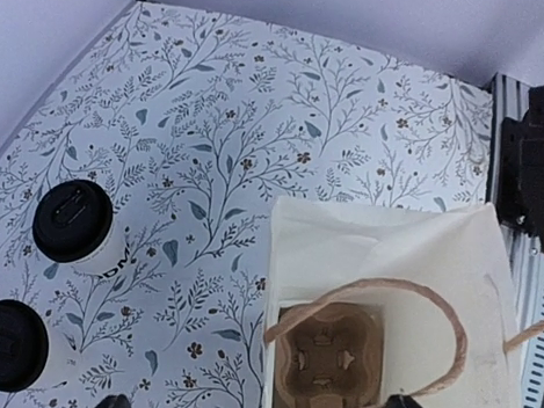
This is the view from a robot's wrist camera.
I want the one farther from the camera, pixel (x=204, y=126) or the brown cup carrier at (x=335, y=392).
pixel (x=204, y=126)
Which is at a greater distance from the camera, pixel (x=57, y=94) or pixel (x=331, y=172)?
pixel (x=57, y=94)
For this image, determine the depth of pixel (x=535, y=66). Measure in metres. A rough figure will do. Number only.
0.58
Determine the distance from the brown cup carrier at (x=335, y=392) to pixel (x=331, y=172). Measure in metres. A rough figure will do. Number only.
0.28
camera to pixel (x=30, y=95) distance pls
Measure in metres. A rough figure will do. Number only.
0.58
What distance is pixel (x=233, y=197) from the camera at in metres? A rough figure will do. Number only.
0.49
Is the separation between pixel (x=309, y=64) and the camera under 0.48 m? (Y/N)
N
